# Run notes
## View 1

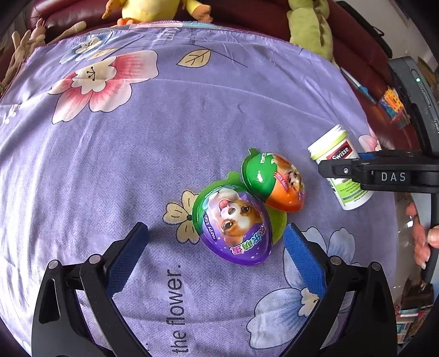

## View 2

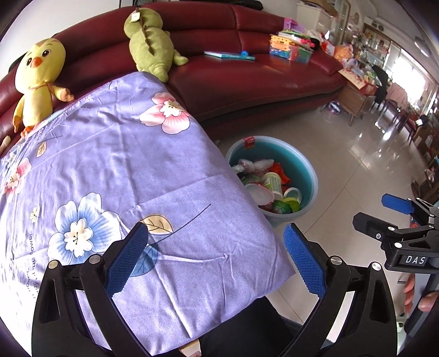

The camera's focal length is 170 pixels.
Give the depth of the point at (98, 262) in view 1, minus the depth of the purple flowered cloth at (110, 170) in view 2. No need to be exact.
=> -202 millimetres
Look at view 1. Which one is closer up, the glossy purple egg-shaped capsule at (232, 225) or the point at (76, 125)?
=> the glossy purple egg-shaped capsule at (232, 225)
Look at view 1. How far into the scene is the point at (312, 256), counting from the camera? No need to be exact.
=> 70 millimetres
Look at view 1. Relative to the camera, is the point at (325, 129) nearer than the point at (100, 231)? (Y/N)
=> N
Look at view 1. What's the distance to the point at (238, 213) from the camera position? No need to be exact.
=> 102 millimetres
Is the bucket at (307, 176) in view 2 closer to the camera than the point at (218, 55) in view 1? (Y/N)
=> N
